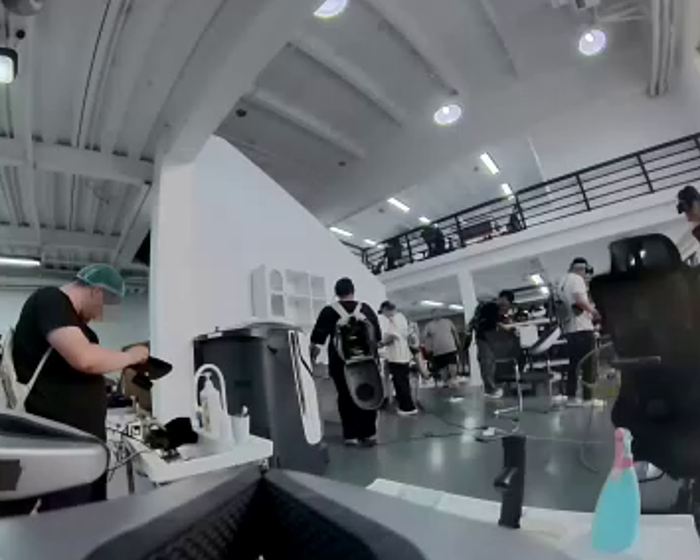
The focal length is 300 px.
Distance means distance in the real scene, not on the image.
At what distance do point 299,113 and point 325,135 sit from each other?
769 millimetres

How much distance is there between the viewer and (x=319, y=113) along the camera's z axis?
20.040 ft

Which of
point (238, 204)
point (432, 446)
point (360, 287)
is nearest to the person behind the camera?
point (432, 446)

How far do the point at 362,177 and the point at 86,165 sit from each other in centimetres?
656.9

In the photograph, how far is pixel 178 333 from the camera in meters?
1.637

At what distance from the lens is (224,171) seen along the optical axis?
3.218m

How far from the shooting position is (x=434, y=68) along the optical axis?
207.01 inches

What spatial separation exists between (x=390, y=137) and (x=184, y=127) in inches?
250.39

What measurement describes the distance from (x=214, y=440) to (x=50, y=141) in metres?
2.498

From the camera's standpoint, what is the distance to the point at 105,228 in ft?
9.490

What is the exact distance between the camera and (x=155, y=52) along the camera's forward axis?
1309 mm

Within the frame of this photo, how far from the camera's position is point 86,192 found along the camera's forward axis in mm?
2173

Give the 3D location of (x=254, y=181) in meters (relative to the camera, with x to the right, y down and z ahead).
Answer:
(-1.144, -1.268, 3.567)

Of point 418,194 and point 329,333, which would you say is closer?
point 329,333

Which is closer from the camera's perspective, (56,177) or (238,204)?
(56,177)

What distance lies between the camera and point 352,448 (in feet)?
7.979

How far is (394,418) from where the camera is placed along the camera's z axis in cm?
356.9

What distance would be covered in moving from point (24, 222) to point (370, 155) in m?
7.123

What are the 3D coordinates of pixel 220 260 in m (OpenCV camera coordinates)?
(-1.307, -0.231, 2.872)

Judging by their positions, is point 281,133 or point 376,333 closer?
point 376,333

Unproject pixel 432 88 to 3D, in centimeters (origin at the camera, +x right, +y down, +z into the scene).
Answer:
(181.8, -389.1, 587.2)

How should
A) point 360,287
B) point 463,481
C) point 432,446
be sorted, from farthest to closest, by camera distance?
point 360,287, point 432,446, point 463,481

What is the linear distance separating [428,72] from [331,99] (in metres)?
1.969
